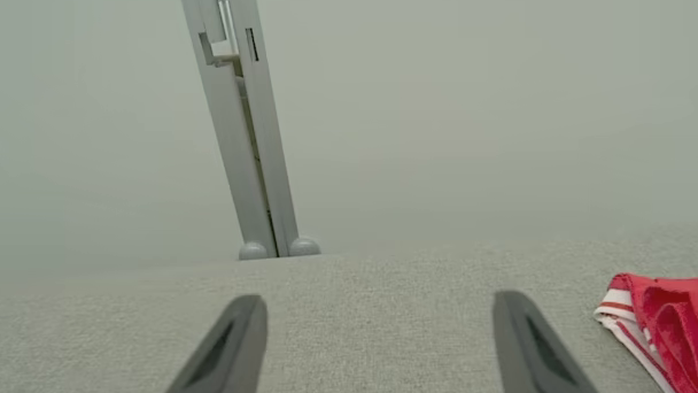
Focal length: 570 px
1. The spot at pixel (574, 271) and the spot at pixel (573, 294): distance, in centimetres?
3.2 cm
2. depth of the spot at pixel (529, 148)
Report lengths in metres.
0.687 m
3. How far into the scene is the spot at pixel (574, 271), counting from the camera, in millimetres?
368 mm
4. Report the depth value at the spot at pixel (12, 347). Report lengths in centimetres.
35.4 cm
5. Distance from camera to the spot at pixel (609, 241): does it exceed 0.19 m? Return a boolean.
true
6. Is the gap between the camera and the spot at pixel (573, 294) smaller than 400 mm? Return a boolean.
true
